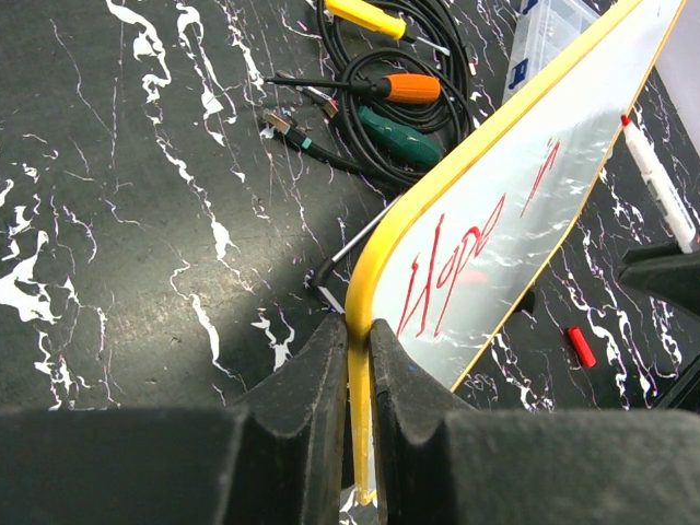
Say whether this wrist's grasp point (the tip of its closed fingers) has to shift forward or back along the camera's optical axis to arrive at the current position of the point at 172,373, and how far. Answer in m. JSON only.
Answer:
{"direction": "forward", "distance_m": 0.166}

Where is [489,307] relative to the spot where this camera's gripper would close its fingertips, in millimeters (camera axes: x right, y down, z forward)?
(82, 8, 135)

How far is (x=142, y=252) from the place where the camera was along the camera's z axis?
325mm

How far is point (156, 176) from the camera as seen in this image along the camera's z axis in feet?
1.118

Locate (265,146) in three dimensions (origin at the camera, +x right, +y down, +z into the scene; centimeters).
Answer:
(-6.8, -9.4, 38.4)

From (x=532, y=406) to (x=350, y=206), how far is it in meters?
0.256

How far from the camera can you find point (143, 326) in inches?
12.38

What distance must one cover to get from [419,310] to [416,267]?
0.108 ft

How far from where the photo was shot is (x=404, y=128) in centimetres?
42.7

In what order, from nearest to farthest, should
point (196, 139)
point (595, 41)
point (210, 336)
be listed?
point (595, 41), point (210, 336), point (196, 139)

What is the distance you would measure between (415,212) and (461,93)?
0.409 metres

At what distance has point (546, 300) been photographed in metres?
0.482

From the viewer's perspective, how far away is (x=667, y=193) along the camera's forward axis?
9.14 inches

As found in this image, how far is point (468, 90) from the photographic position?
1.603 feet

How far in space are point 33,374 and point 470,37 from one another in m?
0.515

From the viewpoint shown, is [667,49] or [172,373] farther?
[667,49]

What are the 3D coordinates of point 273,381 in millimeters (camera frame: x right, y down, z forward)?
(-14, 23, 91)

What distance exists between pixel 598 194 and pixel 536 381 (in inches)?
10.14

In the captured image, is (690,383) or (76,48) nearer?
(76,48)

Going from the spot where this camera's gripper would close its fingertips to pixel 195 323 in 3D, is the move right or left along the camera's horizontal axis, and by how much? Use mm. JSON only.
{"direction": "left", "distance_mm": 109}

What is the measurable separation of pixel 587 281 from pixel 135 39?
1.618ft

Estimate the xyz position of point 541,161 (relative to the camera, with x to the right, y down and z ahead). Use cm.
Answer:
(8.7, -4.6, 21.0)

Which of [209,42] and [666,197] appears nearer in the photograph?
[666,197]

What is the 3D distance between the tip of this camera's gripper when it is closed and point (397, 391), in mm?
66

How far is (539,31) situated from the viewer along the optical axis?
520mm

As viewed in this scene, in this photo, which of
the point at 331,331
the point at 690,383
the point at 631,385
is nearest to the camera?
the point at 331,331

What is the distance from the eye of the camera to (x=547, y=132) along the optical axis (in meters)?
0.190
